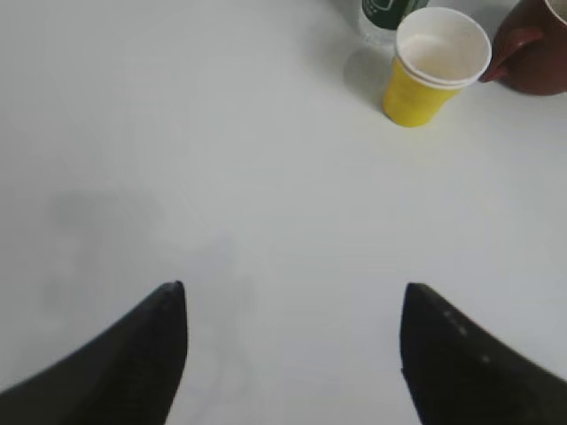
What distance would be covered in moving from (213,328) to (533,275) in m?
0.255

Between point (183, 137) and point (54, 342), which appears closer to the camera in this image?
point (54, 342)

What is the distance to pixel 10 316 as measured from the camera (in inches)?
12.49

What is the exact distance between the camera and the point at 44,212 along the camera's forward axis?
1.144 ft

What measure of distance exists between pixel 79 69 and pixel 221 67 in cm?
12.9

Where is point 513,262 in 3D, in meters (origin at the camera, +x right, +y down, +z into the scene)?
(0.184, 0.052, 0.353)

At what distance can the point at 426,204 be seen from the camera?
14.54 inches

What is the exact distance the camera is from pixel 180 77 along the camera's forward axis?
40.5 centimetres

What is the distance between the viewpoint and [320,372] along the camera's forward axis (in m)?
0.313

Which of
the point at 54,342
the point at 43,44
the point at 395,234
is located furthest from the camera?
the point at 43,44

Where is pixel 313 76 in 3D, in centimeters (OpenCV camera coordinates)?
(2.8, -11.5, 41.4)

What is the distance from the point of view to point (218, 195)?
0.363 meters

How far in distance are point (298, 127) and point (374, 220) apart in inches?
4.21

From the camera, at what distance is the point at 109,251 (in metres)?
0.340

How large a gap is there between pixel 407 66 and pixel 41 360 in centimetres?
34.1

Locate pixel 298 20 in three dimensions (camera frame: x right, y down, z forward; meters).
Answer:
(0.014, -0.177, 0.439)

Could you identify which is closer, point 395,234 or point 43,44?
point 395,234

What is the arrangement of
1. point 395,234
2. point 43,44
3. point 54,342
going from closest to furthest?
1. point 54,342
2. point 395,234
3. point 43,44

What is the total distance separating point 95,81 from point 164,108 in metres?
0.070

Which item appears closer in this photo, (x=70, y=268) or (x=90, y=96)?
(x=70, y=268)

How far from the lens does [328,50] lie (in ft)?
1.401

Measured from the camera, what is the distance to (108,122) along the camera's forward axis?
38.3 centimetres
